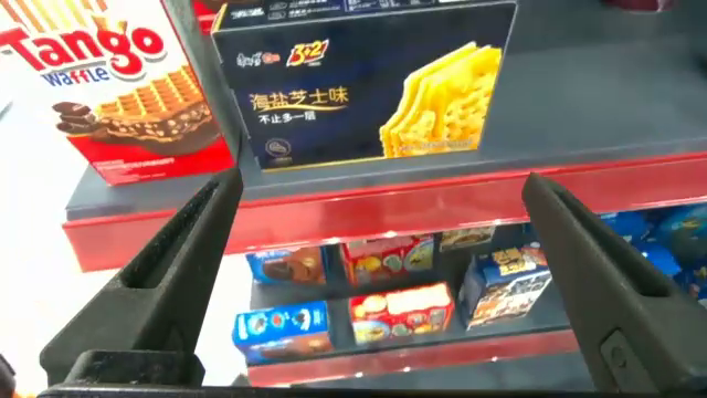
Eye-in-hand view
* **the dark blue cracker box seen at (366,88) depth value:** 20 cm.
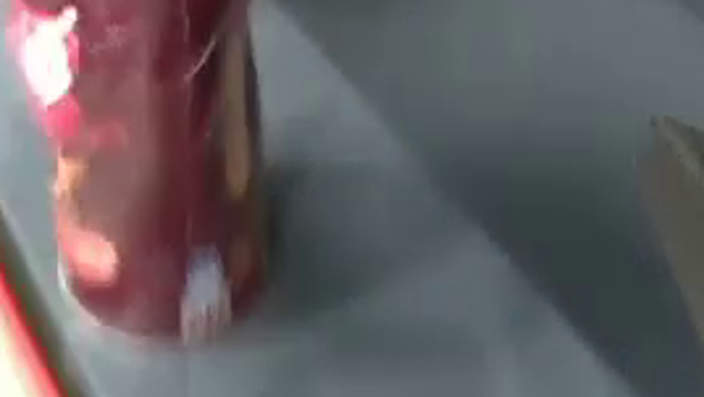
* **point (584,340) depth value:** 29 cm.
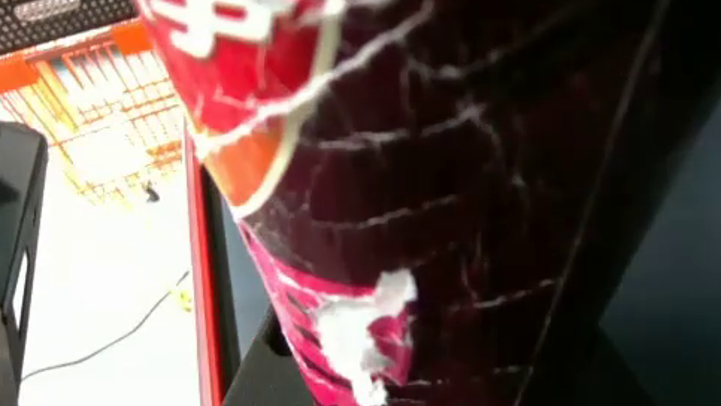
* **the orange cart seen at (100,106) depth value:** 75 cm.
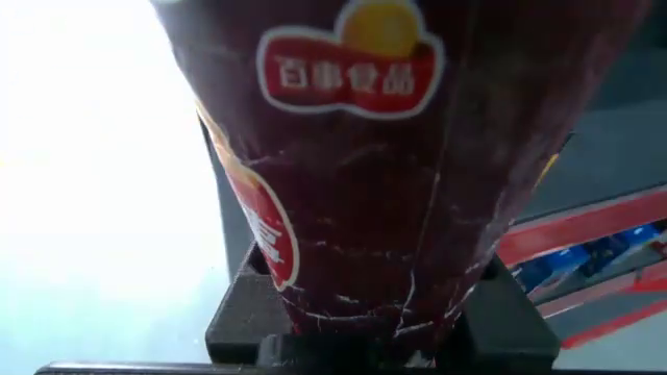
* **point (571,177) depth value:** 36 cm.
